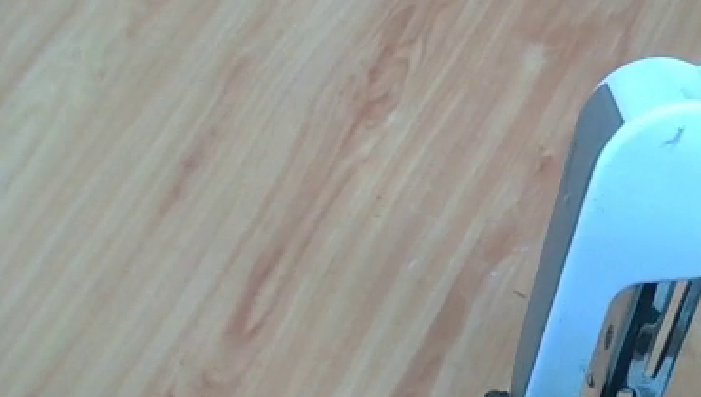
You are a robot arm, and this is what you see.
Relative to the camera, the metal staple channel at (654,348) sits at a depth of 12.4 centimetres.
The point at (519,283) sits 37.5 centimetres from the camera.
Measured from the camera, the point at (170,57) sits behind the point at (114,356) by 9.2 centimetres.
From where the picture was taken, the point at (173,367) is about 41.7 centimetres away.
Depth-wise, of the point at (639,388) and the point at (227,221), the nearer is the point at (639,388).
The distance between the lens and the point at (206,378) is 40.7 centimetres.
